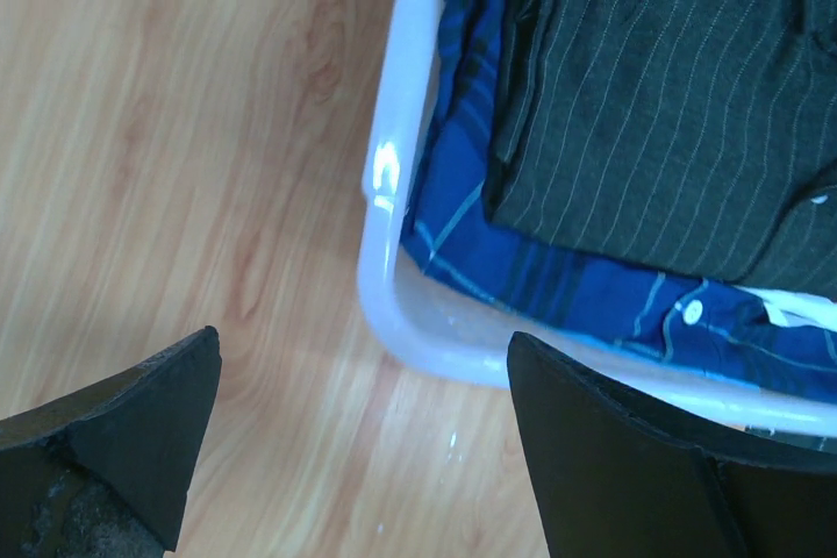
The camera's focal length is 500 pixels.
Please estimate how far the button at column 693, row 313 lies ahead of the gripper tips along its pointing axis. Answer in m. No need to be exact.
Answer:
0.06
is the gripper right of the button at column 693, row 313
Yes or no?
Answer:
No.
